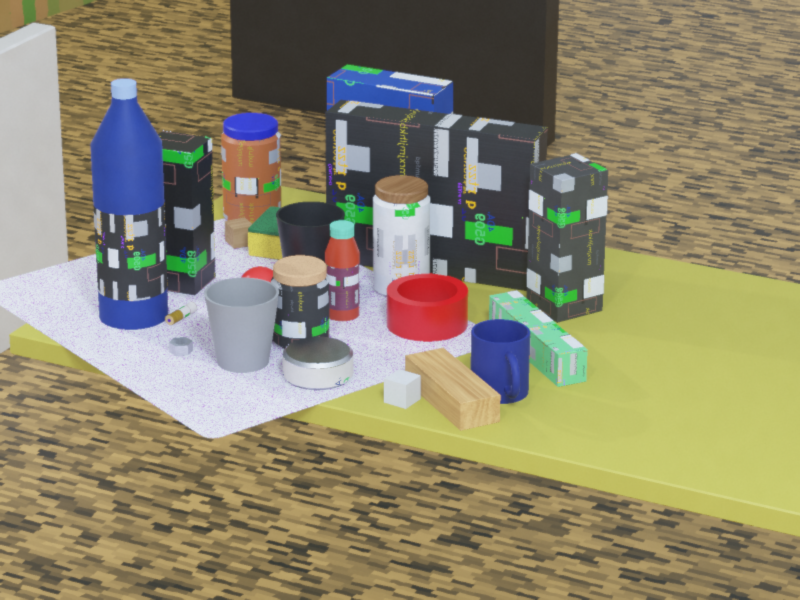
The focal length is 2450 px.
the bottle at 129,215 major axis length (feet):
1.0
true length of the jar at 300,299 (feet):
0.3
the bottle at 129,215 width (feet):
0.3
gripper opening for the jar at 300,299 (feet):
0.2
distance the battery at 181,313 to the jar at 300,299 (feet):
0.6
